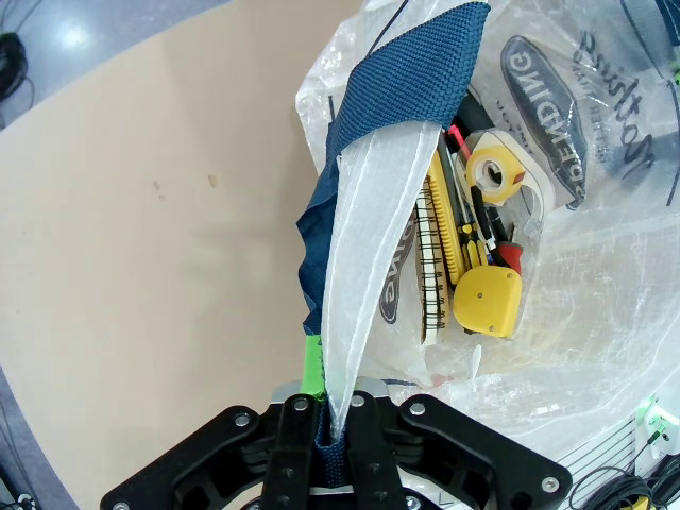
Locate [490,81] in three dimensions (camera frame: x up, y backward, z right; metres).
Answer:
(0.144, -0.270, 0.122)

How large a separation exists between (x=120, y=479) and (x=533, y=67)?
1.935 feet

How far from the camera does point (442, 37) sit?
0.305 ft

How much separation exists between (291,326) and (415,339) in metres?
0.156

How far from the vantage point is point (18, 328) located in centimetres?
34.3

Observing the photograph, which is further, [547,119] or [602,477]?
[602,477]

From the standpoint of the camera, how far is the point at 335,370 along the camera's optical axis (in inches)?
4.30

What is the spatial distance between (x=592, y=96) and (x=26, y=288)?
1.909 feet

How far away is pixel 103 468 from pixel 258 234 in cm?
34.9

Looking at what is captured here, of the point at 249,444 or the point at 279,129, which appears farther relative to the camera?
the point at 279,129

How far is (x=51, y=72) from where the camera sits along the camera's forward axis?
74.2 centimetres

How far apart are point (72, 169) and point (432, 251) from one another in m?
0.378

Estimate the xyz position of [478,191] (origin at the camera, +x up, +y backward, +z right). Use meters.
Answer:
(0.057, -0.306, 0.117)

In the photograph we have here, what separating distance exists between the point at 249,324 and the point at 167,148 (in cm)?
19.5

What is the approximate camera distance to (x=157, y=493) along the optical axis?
0.069 meters

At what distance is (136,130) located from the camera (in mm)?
346

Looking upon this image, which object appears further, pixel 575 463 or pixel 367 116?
pixel 575 463

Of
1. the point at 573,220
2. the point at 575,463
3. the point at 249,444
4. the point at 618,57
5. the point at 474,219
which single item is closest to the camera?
the point at 249,444

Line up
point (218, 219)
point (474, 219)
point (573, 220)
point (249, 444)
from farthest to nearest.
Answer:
1. point (218, 219)
2. point (474, 219)
3. point (573, 220)
4. point (249, 444)

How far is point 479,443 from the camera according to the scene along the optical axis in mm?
85

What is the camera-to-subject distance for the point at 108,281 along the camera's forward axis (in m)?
0.351

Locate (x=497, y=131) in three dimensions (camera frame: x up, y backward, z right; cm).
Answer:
(10.6, -28.8, 13.1)

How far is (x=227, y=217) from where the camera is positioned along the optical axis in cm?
35.6
